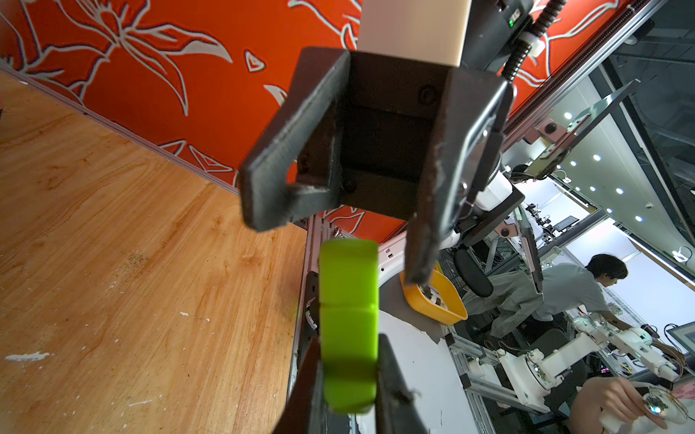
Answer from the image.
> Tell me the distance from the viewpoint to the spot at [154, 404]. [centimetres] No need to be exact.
28
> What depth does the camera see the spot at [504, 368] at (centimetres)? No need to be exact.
81
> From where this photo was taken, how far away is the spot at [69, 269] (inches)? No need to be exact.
12
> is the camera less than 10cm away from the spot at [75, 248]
no
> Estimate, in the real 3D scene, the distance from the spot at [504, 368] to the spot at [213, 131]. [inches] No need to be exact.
43
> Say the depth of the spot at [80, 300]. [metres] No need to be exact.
0.30
